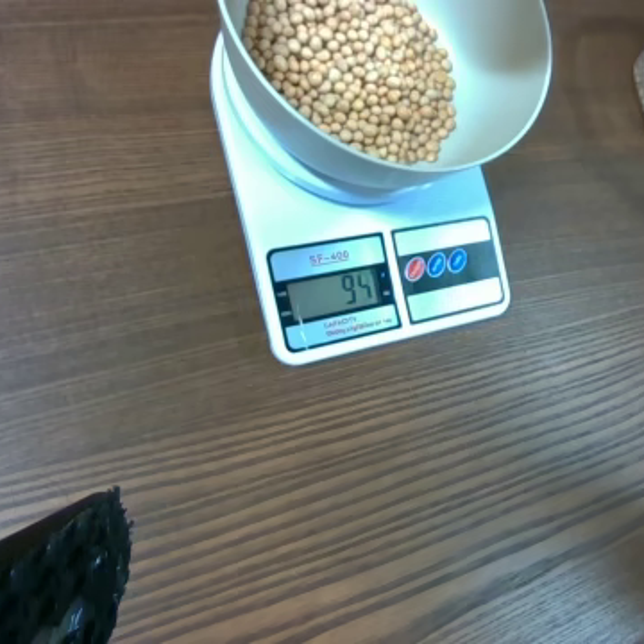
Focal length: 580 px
What is the projected distance from the fingertips to the bowl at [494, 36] along the approach direction? 28.9 cm along the approach axis.
What is the projected distance from the fingertips to the white scale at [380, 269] along the approach direction? 23.7 cm along the approach axis.
What is the projected distance from the fingertips to the display along the approach direction? 22.1 cm along the approach axis.
teleop check: sideways distance from claw to the white scale? Estimate: 1.8 cm to the left.
Say the move that gets the fingers lined up with the bowl. Translate 4.6 cm to the right and 7.4 cm up.
Please report the left/right offset of the display from the gripper. Looks like 3.9 cm to the left.
